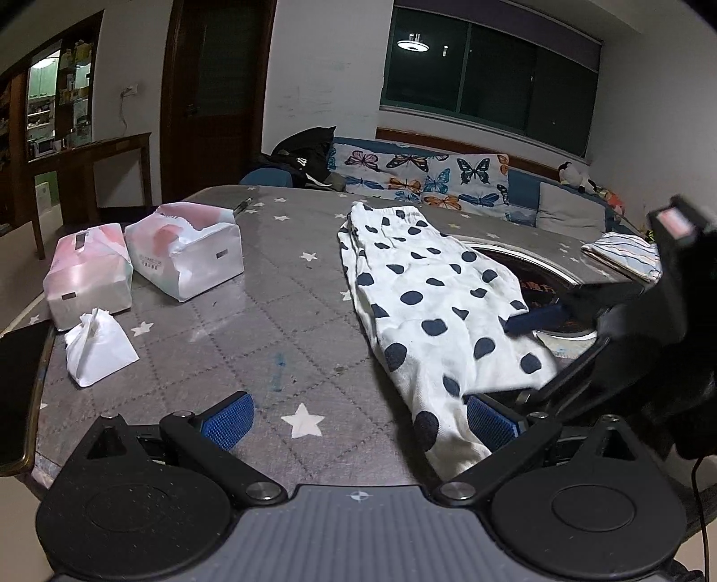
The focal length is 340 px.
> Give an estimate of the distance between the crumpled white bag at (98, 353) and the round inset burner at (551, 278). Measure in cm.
roughly 55.1 centimetres
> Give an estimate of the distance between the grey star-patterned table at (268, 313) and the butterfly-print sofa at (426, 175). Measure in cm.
roughly 181.8 centimetres
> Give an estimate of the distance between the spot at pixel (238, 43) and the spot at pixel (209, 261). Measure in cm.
roughly 244.4 centimetres
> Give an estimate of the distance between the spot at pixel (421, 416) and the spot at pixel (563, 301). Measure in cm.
roughly 15.4 centimetres
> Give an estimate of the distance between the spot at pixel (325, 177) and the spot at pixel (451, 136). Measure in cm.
roughly 135.1 centimetres
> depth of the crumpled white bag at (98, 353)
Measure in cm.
roughly 18.9 centimetres
